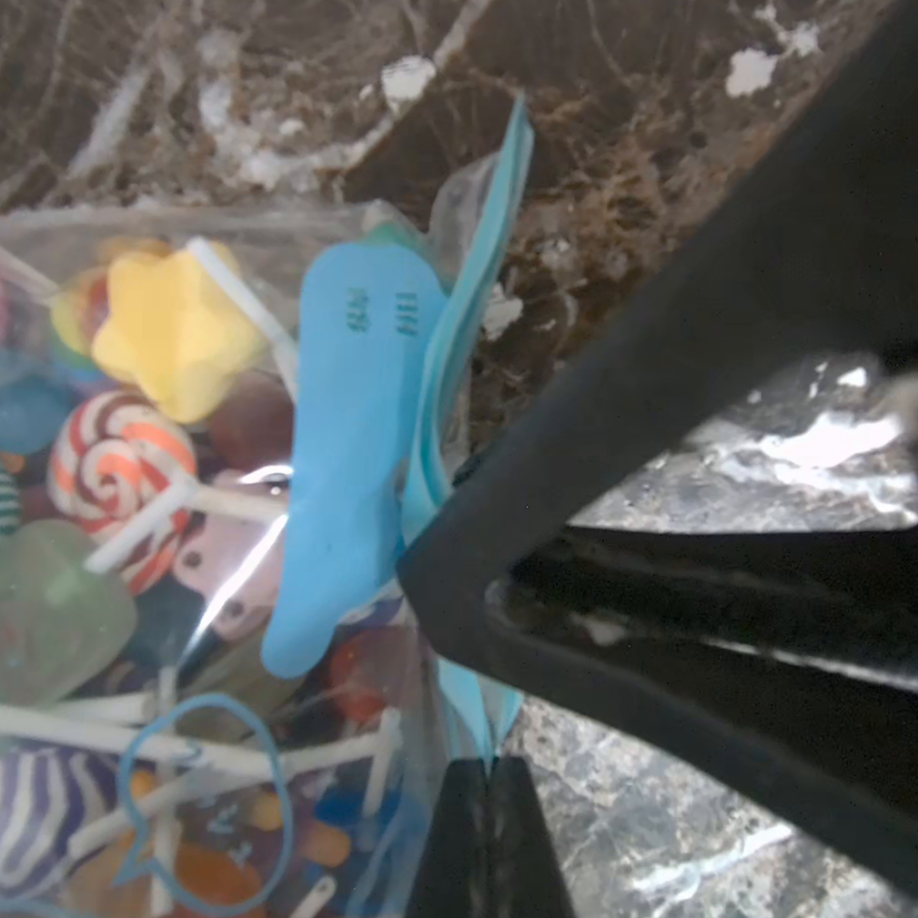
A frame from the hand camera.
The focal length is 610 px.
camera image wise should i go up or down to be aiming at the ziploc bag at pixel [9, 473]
up

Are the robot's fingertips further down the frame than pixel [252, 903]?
no

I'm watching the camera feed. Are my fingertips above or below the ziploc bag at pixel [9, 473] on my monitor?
below

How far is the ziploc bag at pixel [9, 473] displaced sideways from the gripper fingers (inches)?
left 2.6 in

